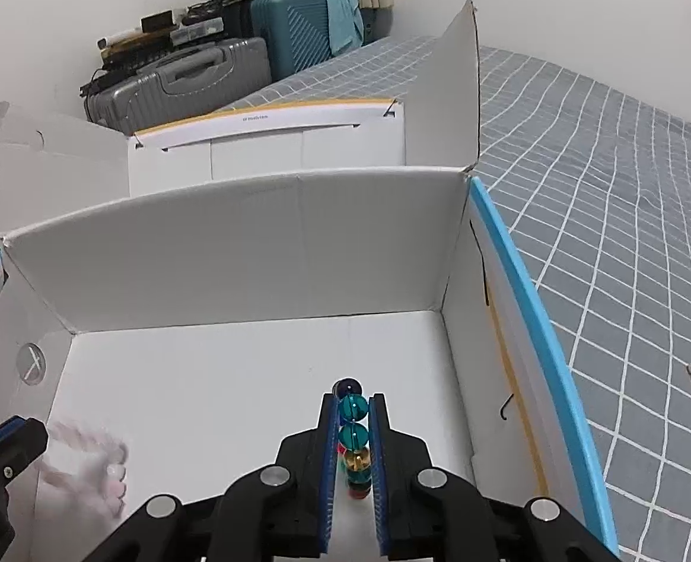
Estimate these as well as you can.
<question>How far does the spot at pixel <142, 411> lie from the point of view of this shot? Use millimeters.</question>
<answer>219</answer>
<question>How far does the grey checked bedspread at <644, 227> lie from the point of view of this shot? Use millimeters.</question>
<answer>373</answer>
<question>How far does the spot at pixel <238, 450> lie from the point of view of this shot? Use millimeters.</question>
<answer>200</answer>
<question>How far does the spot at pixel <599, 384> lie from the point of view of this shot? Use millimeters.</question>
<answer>215</answer>
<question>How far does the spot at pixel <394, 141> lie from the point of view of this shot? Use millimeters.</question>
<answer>397</answer>
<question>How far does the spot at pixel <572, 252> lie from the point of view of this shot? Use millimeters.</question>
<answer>327</answer>
